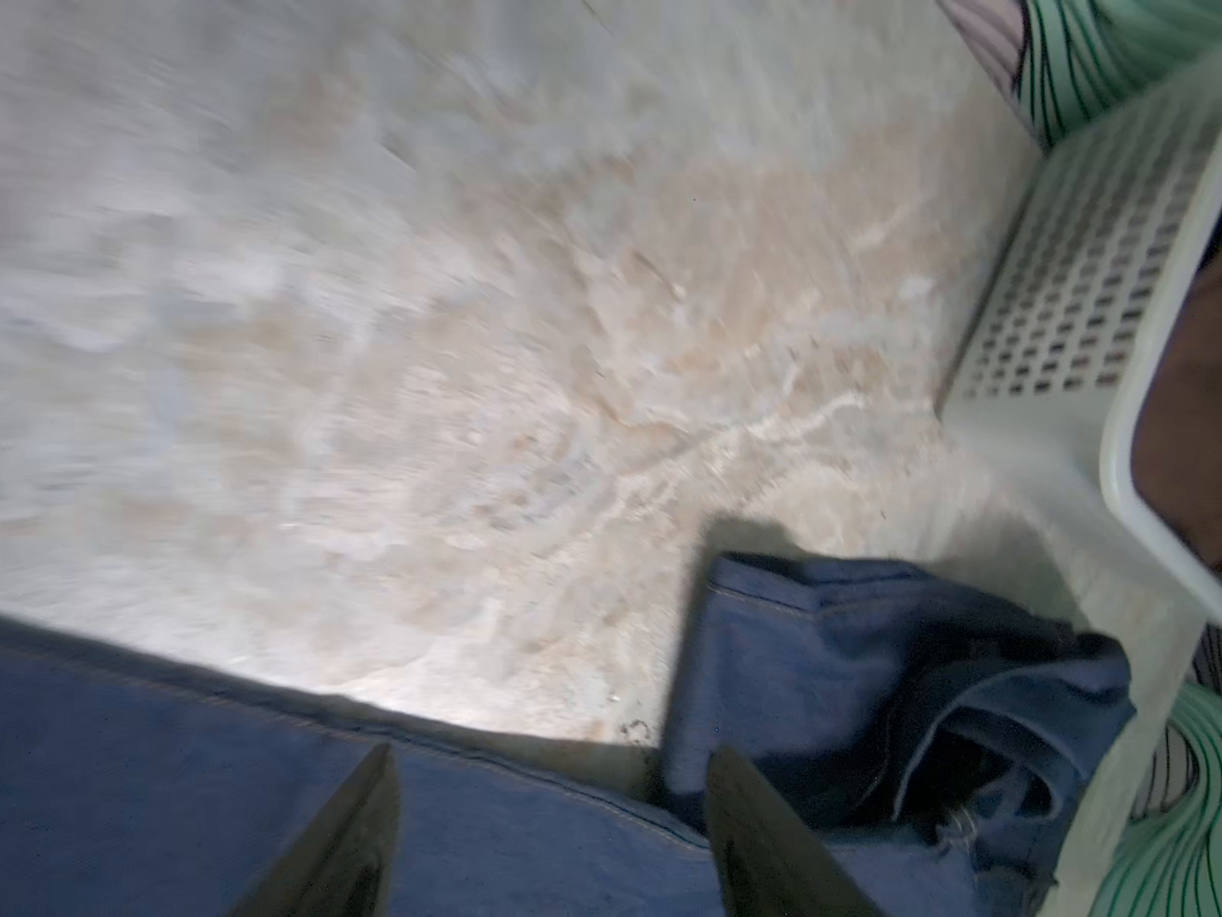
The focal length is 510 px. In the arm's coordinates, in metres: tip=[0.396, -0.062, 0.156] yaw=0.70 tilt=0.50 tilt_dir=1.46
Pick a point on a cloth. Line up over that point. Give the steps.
Cloth: pixel (56, 775)
Going straight down, the gripper lands at: (434, 546)
Offset right in the picture ≈ -0.138 m
Offset up in the picture ≈ -0.065 m
Picture right, in the arm's axes = (cos(yaw), sin(yaw)) = (cos(0.70), sin(0.70)) = (0.765, 0.644)
Picture up, in the arm's axes = (-sin(yaw), cos(yaw)) = (-0.644, 0.765)
Move = offset right · picture right + offset up · picture up = -0.138 · (0.765, 0.644) + (-0.065) · (-0.644, 0.765) = (-0.064, -0.139) m
Target = tip + move = (0.396, -0.062) + (-0.064, -0.139) = (0.332, -0.201) m
Length of the move = √((-0.064)² + (-0.139)²) = 0.153 m
Lined up already (within 0.02 m)? 0.153 ≥ 0.02, so no
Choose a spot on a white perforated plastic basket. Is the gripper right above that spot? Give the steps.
White perforated plastic basket: pixel (1044, 403)
Going straight down, the gripper lands at: (434, 546)
Offset right in the picture ≈ 0.297 m
Offset up in the picture ≈ 0.059 m
Picture right, in the arm's axes = (cos(yaw), sin(yaw)) = (cos(0.70), sin(0.70)) = (0.765, 0.644)
Picture up, in the arm's axes = (-sin(yaw), cos(yaw)) = (-0.644, 0.765)
Move = offset right · picture right + offset up · picture up = 0.297 · (0.765, 0.644) + 0.059 · (-0.644, 0.765) = (0.189, 0.236) m
Target = tip + move = (0.396, -0.062) + (0.189, 0.236) = (0.585, 0.174) m
Length of the move = √(0.189² + 0.236²) = 0.302 m
Lined up (within 0.02 m)? 0.302 ≥ 0.02, so no
